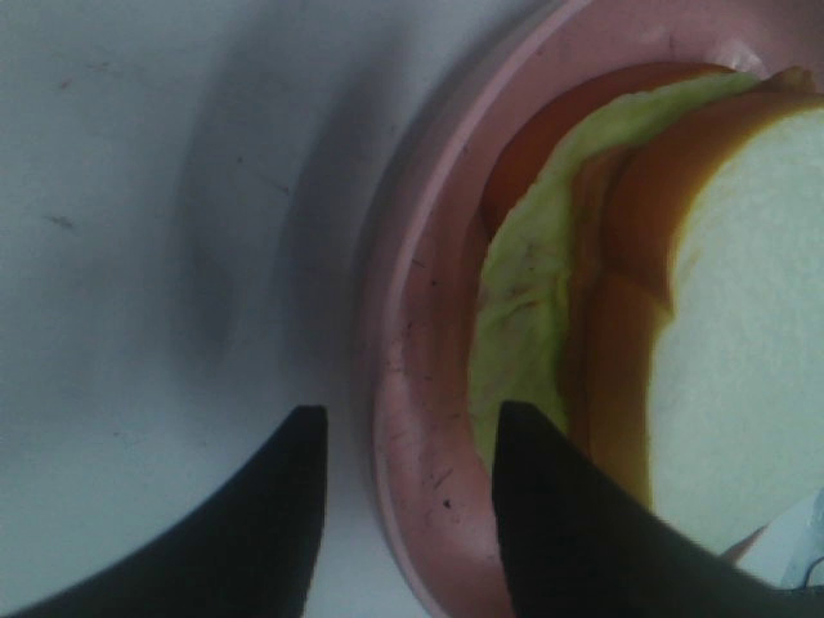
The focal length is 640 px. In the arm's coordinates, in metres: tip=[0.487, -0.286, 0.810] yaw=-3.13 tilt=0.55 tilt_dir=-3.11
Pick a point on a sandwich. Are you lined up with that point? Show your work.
Sandwich: pixel (722, 322)
Spot straight below the gripper: (303, 348)
Error right in the picture ~ 0.089 m
Error up in the picture ~ 0.008 m
Picture right, in the arm's axes = (cos(yaw), sin(yaw)) = (cos(-3.13), sin(-3.13)) = (-1.000, -0.012)
Picture up, in the arm's axes = (-sin(yaw), cos(yaw)) = (0.012, -1.000)
Move = error right * picture right + error up * picture up = 0.089 * (-1.000, -0.012) + 0.008 * (0.012, -1.000) = (-0.089, -0.009) m
Goal = tip + move = (0.487, -0.286) + (-0.089, -0.009) = (0.398, -0.295) m
Length of the move = sqrt((-0.089)**2 + (-0.009)**2) = 0.089 m
Lined up (within 0.02 m)? 0.089 >= 0.02, so no
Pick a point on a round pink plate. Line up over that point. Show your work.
Round pink plate: pixel (412, 322)
Spot straight below the gripper: (303, 348)
Error right in the picture ~ 0.026 m
Error up in the picture ~ 0.005 m
Picture right, in the arm's axes = (cos(yaw), sin(yaw)) = (cos(-3.13), sin(-3.13)) = (-1.000, -0.012)
Picture up, in the arm's axes = (-sin(yaw), cos(yaw)) = (0.012, -1.000)
Move = error right * picture right + error up * picture up = 0.026 * (-1.000, -0.012) + 0.005 * (0.012, -1.000) = (-0.026, -0.005) m
Goal = tip + move = (0.487, -0.286) + (-0.026, -0.005) = (0.461, -0.291) m
Length of the move = sqrt((-0.026)**2 + (-0.005)**2) = 0.026 m
Lined up before moving (within 0.02 m)? 0.026 >= 0.02, so no
